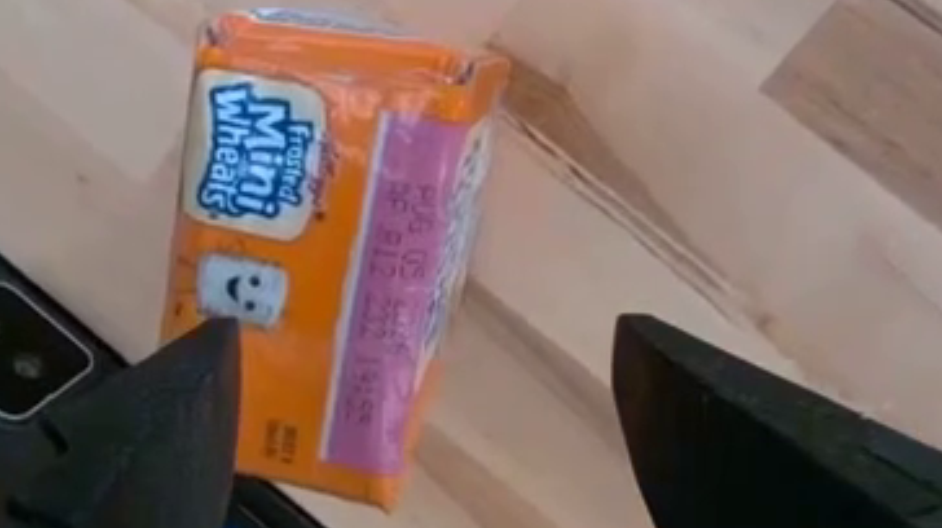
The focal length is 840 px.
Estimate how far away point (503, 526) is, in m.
0.26
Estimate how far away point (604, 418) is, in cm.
24.5
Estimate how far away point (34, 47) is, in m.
0.26
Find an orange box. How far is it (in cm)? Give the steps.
Location: (337, 122)
Opposite edges: (268, 478), (359, 23)
Size in pixels = √((359 - 268)² + (478 - 23)²) = 464 px
Physical size ≈ 7.0 cm
Distance from the camera = focal length · physical size / size in pixels = 840 · 7.0 / 464 = 12.7 cm
